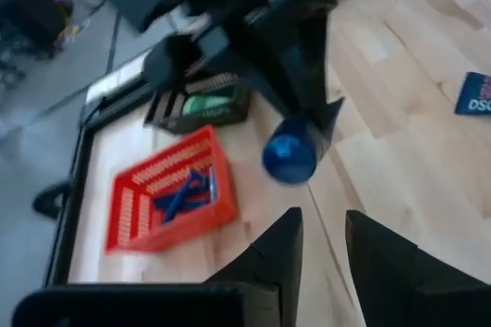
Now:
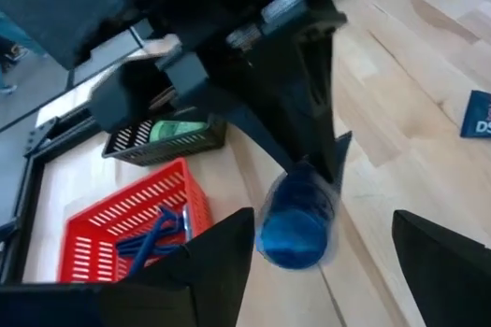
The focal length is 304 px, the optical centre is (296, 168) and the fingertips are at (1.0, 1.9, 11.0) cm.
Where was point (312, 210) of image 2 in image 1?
[304, 140]
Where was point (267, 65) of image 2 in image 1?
[272, 36]
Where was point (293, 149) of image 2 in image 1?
[292, 104]
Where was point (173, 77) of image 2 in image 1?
[203, 45]
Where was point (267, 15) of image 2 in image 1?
out of view
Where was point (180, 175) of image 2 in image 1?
[208, 141]
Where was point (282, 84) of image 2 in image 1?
[283, 52]
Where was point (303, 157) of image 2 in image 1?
[300, 110]
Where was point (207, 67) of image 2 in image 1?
[229, 36]
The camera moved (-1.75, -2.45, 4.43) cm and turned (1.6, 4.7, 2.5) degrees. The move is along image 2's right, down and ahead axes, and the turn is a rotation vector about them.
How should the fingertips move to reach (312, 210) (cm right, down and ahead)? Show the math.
In image 1: (304, 140)
Lens distortion: small
Corrected for the turn = (304, 140) rotated by (-1.6, -4.7, -2.5) degrees = (278, 149)
Shift in y = 149 - 210 = -61 px
Pixels from centre = 149 - 168 = -19 px
Depth = (focal length * move down - pixels from centre * move ahead) / shift = (304 * (-2.45) - (-19) * 4.43) / (-61) = (-744.8 - (-84.17)) / (-61) = -660.63 / (-61) = 10.8 cm
Right of the camera = (x - centre x) * depth / focal length = (312 - 296) * 10.8 / 304 = 0.6 cm
Down from the camera = (y - centre y) * depth / focal length = (210 - 168) * 10.8 / 304 = 1.5 cm
From the fingertips = (right, down, depth) - fingertips = (0.6, 1.5, 10.8) - (1.0, 1.9, 11.0) = (-0.4, -0.4, -0.2) cm
Would closing now pinch that exact spot? yes
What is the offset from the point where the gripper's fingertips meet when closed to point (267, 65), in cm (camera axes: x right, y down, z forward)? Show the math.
In image 1: (272, 36)
Lens distortion: small
Corrected for the turn = (272, 36) rotated by (-1.6, -4.7, -2.5) degrees = (242, 46)
Shift in x = 242 - 267 = -25 px
Pixels from centre = 242 - 296 = -54 px
Depth = (focal length * move right - pixels from centre * move ahead) / shift = (304 * (-1.75) - (-54) * 4.43) / (-25) = (-532 - (-239.22)) / (-25) = -292.78 / (-25) = 11.7 cm
Right of the camera = (x - centre x) * depth / focal length = (267 - 296) * 11.7 / 304 = -1.1 cm
Down from the camera = (y - centre y) * depth / focal length = (65 - 168) * 11.7 / 304 = -4.0 cm
From the fingertips = (right, down, depth) - fingertips = (-1.1, -4.0, 11.7) - (1.0, 1.9, 11.0) = (-2.1, -5.9, 0.7) cm
Would closing now pinch that exact spot? no
